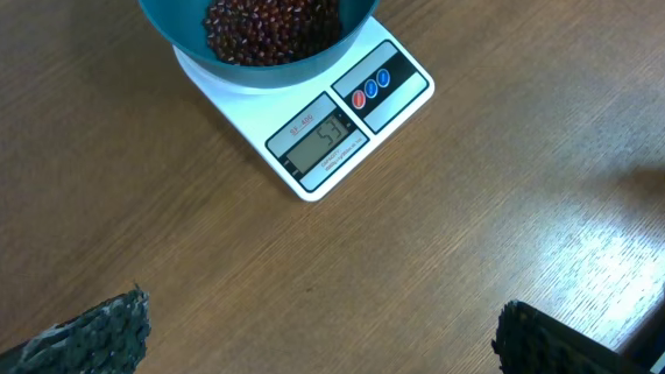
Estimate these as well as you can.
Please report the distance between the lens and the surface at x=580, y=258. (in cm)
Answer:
31.5 centimetres
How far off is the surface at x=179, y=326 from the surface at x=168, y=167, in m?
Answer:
0.131 metres
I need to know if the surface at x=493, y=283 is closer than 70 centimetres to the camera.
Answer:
Yep
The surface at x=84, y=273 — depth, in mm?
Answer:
300 millimetres
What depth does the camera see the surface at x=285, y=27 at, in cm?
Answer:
30.2 centimetres
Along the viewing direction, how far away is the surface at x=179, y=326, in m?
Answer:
0.294 metres
